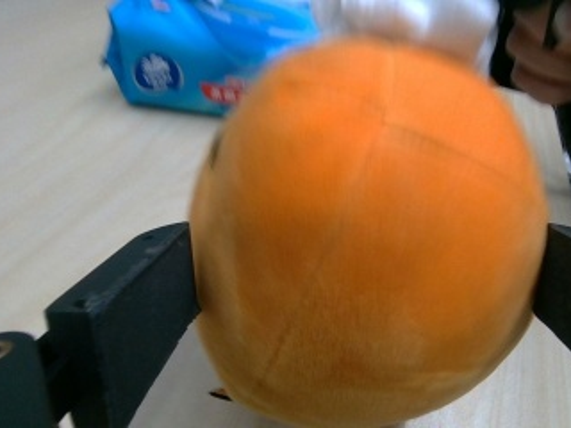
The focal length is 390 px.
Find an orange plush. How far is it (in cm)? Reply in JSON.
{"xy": [368, 209], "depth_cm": 6.6}
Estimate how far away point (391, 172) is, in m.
0.07
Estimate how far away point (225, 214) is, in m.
0.07
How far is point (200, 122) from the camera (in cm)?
29.0
